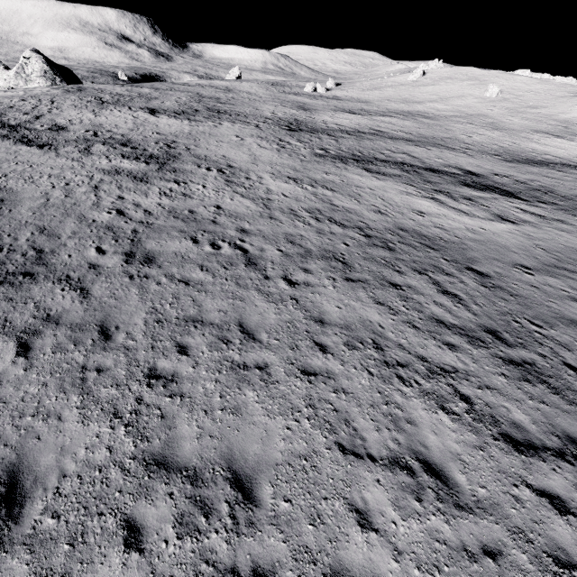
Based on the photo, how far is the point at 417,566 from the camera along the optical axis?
4.98 metres

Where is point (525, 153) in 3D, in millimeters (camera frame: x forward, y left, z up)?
(37812, -31018, 17666)

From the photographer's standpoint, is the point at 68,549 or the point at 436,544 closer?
the point at 68,549

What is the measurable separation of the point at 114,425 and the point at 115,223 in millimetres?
10536

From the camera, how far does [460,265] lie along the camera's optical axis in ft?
43.8

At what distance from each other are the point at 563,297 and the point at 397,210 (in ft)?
30.6

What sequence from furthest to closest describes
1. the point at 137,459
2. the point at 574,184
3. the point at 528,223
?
the point at 574,184 → the point at 528,223 → the point at 137,459

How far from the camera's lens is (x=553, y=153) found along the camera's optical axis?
3888cm

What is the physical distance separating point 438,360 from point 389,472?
3921 mm

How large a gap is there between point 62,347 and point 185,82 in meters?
93.9

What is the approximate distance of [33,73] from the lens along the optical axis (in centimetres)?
5281

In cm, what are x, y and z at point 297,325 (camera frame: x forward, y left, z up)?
(938, -28, -119)

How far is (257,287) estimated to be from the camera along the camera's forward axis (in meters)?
10.8

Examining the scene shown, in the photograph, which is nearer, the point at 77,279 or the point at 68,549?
the point at 68,549

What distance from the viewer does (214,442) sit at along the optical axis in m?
6.31

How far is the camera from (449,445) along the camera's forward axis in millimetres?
6684

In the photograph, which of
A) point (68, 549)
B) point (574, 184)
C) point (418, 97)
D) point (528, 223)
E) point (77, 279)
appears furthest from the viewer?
point (418, 97)

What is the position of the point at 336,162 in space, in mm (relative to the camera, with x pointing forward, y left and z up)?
(26250, -4389, 11443)

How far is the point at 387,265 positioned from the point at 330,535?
10.0 meters

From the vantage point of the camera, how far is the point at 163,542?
4.95 meters

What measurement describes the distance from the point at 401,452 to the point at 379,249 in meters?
9.47

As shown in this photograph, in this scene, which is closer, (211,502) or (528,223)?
(211,502)

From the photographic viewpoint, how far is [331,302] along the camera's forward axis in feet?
34.2
